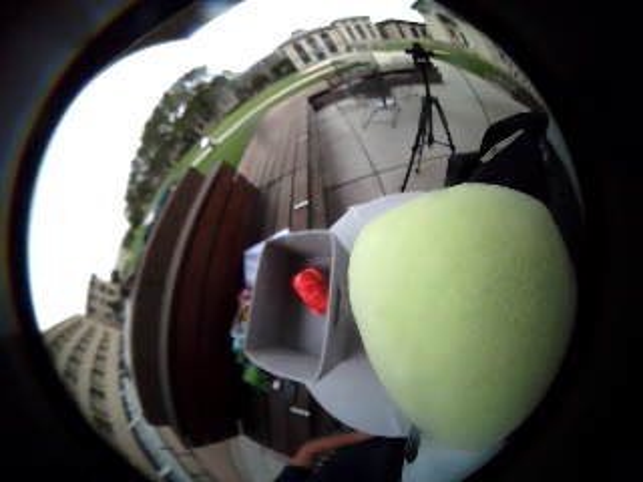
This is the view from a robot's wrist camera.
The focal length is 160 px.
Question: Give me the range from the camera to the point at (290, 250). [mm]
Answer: 528

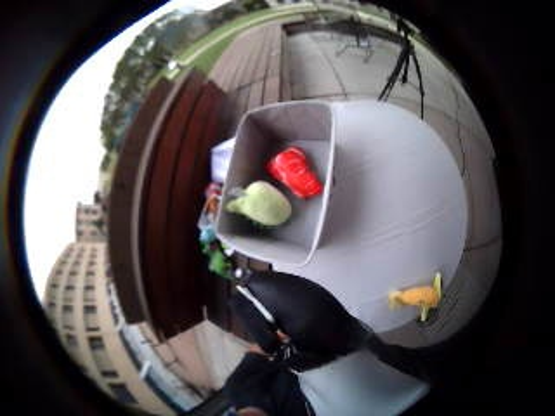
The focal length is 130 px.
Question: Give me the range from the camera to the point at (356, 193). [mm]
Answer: 303

